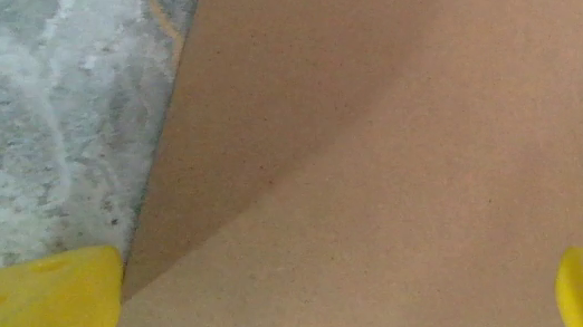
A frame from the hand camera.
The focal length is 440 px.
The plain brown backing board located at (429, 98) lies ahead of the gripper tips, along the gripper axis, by 2.1 in.
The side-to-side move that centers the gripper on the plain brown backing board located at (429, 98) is 1.1 in to the right.
